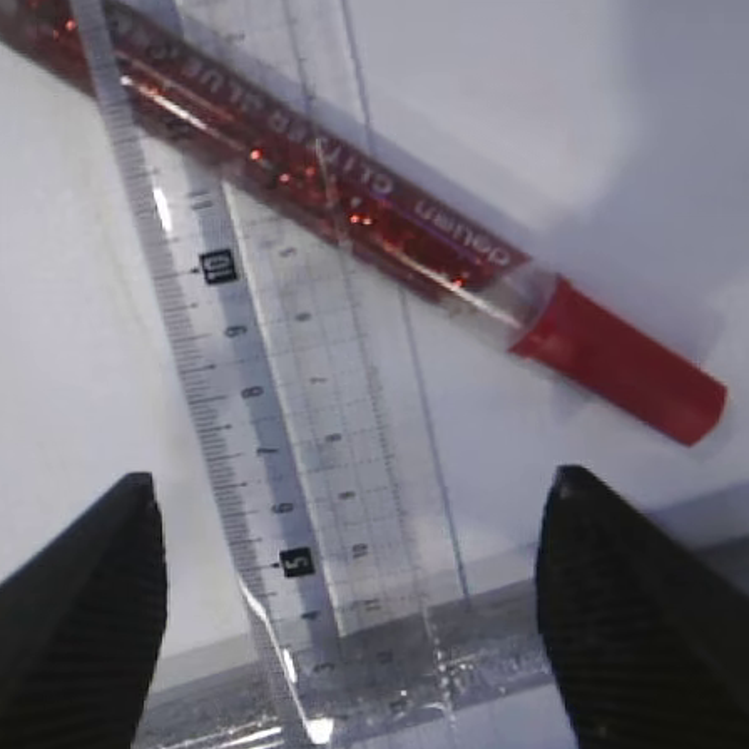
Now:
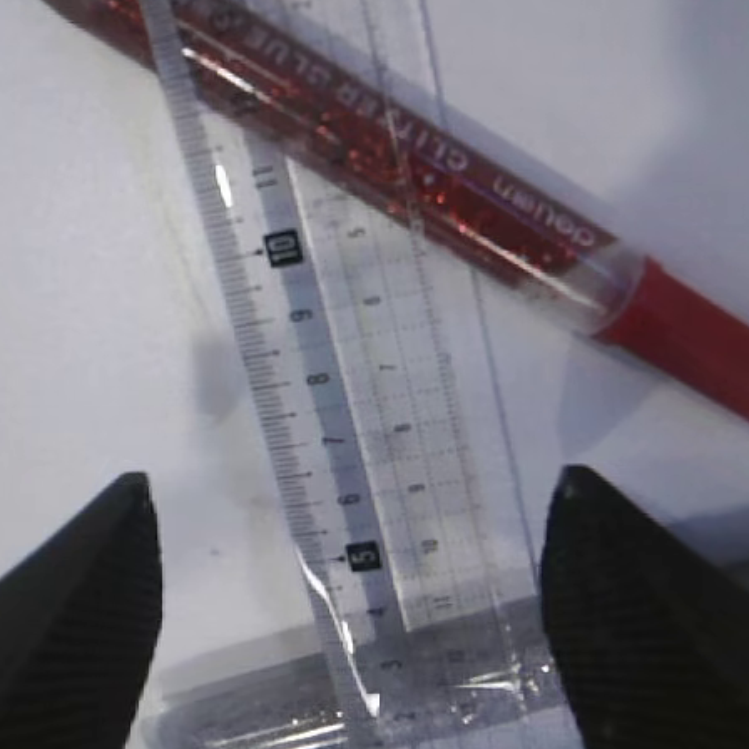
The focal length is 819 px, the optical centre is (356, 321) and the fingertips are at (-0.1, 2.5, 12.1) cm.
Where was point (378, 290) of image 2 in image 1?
[309, 306]
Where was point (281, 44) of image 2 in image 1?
[216, 74]
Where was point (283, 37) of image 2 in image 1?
[218, 67]
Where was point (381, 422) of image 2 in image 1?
[313, 433]
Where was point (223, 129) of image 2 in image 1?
[160, 153]
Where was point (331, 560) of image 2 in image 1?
[266, 567]
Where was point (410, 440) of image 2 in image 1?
[341, 449]
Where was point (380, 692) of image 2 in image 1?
[314, 695]
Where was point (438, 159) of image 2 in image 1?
[364, 183]
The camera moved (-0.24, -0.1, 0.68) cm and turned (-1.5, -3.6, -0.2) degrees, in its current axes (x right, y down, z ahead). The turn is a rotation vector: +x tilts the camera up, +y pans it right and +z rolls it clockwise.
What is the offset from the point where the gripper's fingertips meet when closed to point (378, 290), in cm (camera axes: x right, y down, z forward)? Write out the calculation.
In image 1: (309, 306)
Lens distortion: small
With the camera's turn undone = (309, 306) rotated by (1.5, 3.6, 0.2) degrees = (361, 284)
Shift in x = 361 - 378 = -17 px
Pixels from centre = 361 - 356 = 5 px
Depth = (focal length * move right - pixels from centre * move ahead) / shift = (819 * (-0.24) - 5 * 0.68) / (-17) = (-196.56 - 3.4) / (-17) = -199.96 / (-17) = 11.8 cm
Right of the camera = (x - centre x) * depth / focal length = (378 - 356) * 11.8 / 819 = 0.3 cm
Down from the camera = (y - centre y) * depth / focal length = (290 - 321) * 11.8 / 819 = -0.4 cm
Offset = (right, down, depth) - fingertips = (0.3, -0.4, 11.8) - (-0.1, 2.5, 12.1) = (0.4, -2.9, -0.3) cm
Would closing now pinch that exact spot? no
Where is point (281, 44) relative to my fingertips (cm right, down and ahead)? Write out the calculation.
In image 1: (216, 74)
Lens distortion: small
With the camera's turn undone = (216, 74) rotated by (1.5, 3.6, 0.2) degrees = (268, 52)
Shift in x = 268 - 281 = -13 px
Pixels from centre = 268 - 356 = -88 px
Depth = (focal length * move right - pixels from centre * move ahead) / shift = (819 * (-0.24) - (-88) * 0.68) / (-13) = (-196.56 - (-59.84)) / (-13) = -136.72 / (-13) = 10.5 cm
Right of the camera = (x - centre x) * depth / focal length = (281 - 356) * 10.5 / 819 = -1.0 cm
Down from the camera = (y - centre y) * depth / focal length = (44 - 321) * 10.5 / 819 = -3.6 cm
Offset = (right, down, depth) - fingertips = (-1.0, -3.6, 10.5) - (-0.1, 2.5, 12.1) = (-0.9, -6.1, -1.6) cm
Would closing now pinch that exact spot? no
